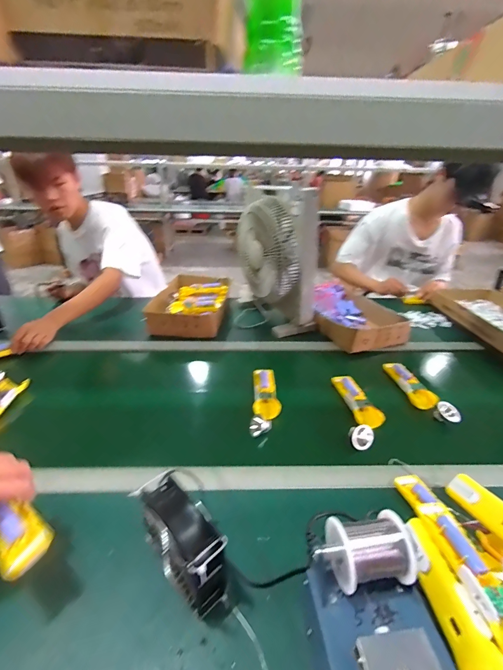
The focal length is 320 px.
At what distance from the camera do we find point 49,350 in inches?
34.16

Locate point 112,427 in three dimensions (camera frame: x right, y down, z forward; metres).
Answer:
(-0.344, 0.229, 0.782)

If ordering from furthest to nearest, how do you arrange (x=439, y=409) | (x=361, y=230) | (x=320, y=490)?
1. (x=361, y=230)
2. (x=439, y=409)
3. (x=320, y=490)

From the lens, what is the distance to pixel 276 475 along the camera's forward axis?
0.538 m

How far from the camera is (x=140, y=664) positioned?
0.331 metres

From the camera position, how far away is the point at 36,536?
350mm

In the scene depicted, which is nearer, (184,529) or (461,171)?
(184,529)

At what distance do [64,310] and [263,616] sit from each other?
0.912m

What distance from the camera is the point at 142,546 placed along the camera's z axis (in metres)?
0.427

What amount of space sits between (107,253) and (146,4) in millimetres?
918

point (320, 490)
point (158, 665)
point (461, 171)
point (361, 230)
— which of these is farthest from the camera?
point (361, 230)

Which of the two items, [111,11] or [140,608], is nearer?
[111,11]

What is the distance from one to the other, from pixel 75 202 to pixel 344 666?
1.306m

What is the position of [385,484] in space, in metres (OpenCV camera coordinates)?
(0.219, 0.246, 0.517)

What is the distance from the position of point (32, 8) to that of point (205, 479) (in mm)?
609

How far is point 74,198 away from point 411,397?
47.06 inches

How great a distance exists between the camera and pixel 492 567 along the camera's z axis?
1.290ft

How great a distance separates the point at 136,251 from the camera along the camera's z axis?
1.196 metres

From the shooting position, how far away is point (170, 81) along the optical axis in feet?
0.995

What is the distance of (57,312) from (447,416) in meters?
1.049

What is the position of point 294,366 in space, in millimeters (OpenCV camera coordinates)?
(118, 88, 865)

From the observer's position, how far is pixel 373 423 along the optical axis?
2.090ft

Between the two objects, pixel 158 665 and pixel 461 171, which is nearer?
pixel 158 665
